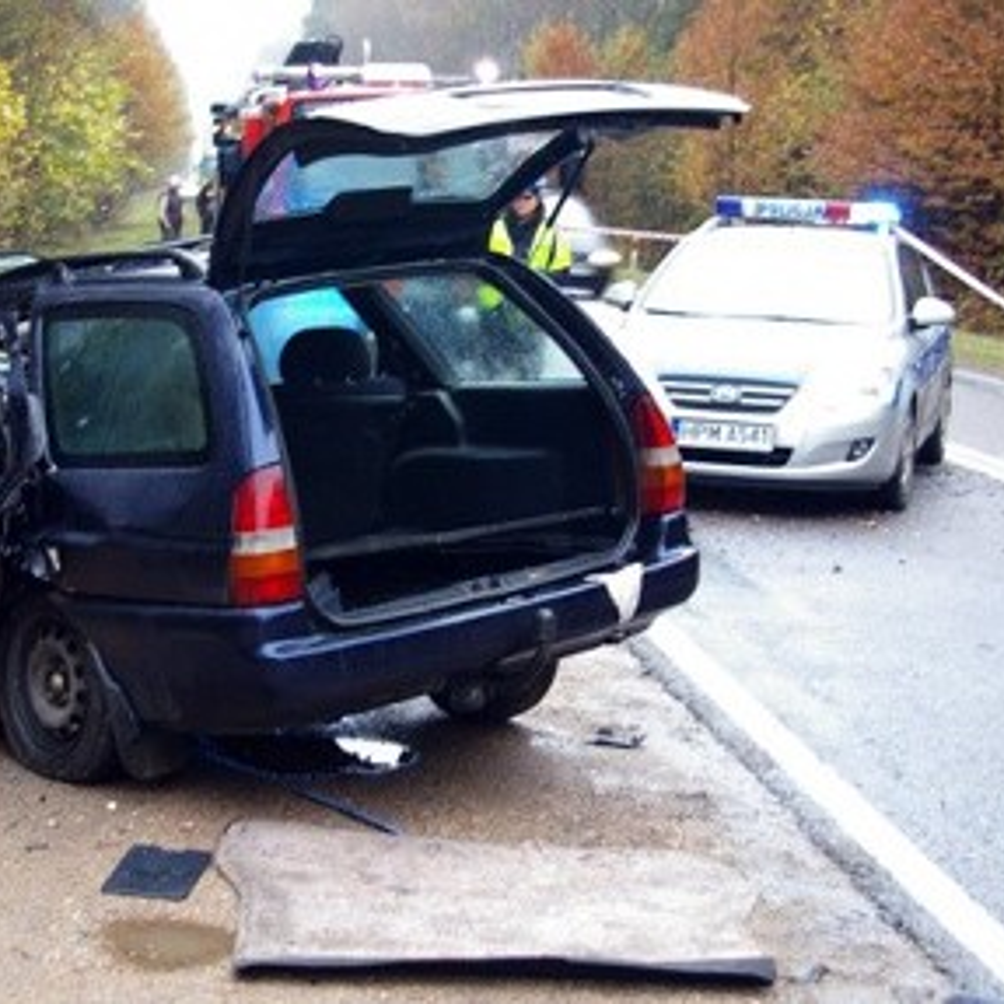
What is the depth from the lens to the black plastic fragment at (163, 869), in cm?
509.8
